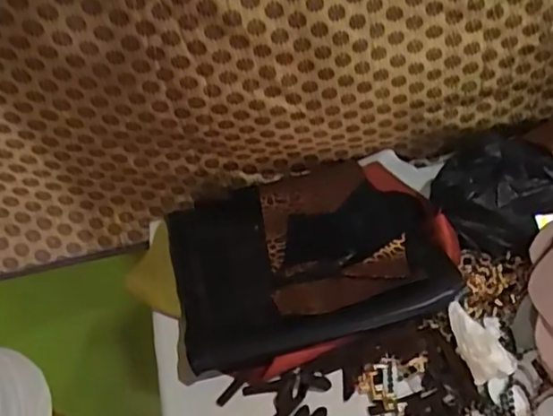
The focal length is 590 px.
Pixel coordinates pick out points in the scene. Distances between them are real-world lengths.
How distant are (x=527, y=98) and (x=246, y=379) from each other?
41.2 centimetres

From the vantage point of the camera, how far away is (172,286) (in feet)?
1.820

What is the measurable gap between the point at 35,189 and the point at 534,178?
518mm

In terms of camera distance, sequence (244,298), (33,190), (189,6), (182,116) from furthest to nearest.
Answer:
1. (33,190)
2. (182,116)
3. (244,298)
4. (189,6)

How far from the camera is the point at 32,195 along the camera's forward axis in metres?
0.669

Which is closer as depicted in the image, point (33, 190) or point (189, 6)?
point (189, 6)

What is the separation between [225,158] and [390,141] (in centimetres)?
18.8

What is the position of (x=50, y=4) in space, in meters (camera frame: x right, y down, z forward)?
(-0.183, -0.164, 0.479)

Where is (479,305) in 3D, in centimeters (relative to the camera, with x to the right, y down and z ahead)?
(17.8, 8.5, 52.0)

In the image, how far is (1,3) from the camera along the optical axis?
47.3 centimetres

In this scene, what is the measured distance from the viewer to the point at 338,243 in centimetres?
57.1

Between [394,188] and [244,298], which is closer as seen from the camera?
[244,298]

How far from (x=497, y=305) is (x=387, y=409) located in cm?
13.9

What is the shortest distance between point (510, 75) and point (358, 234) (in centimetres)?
22.1

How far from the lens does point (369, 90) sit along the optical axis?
58.5cm

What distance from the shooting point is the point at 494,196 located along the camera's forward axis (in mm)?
519

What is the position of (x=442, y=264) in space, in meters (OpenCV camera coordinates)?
(0.147, 0.050, 0.526)

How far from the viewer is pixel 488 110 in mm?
637

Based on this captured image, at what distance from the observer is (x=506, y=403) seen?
0.474m

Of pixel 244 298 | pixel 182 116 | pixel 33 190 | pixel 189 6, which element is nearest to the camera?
pixel 189 6

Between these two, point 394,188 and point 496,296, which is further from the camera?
point 394,188

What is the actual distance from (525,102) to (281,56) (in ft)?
0.925

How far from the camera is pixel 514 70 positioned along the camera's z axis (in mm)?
587
